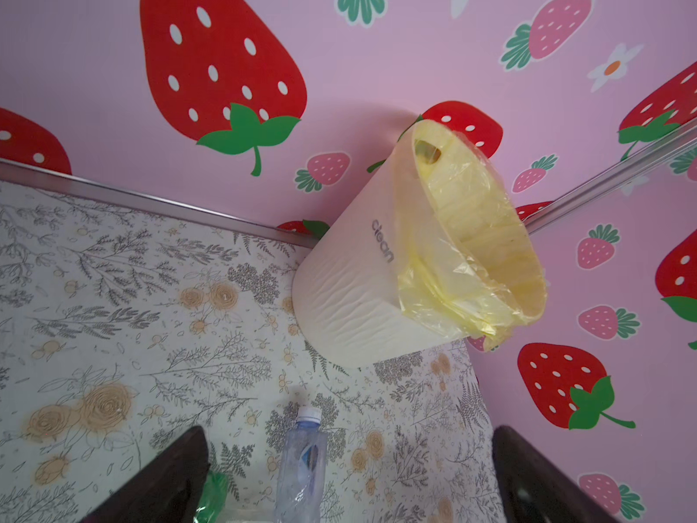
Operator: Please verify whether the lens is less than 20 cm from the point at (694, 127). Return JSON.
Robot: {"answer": false}
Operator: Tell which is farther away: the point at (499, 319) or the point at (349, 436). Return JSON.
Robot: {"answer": "point at (349, 436)"}
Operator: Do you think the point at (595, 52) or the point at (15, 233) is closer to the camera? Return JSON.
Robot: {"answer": "point at (15, 233)"}
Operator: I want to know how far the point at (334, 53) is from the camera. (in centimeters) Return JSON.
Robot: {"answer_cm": 33.6}
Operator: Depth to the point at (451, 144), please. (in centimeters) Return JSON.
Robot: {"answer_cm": 43.2}
